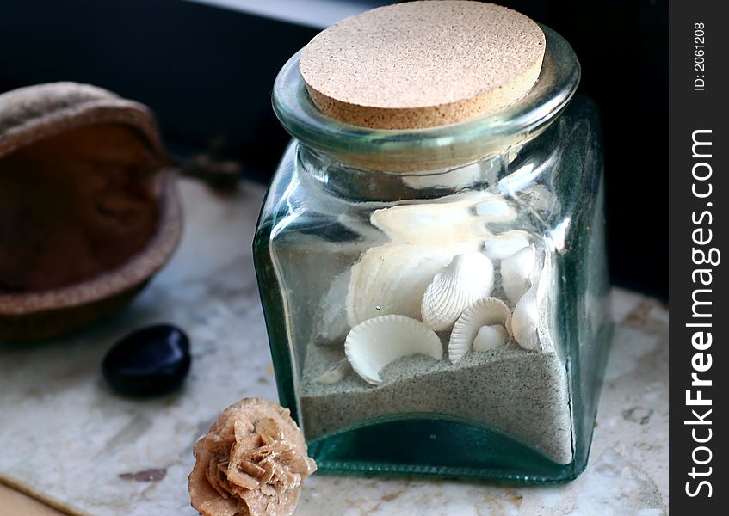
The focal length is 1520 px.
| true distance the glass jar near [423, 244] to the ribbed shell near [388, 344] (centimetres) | 3.3 |
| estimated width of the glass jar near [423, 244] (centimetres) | 9.9 |
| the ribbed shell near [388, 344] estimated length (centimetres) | 2.7 |
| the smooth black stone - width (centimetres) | 3.0 |
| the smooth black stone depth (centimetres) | 49.9 |
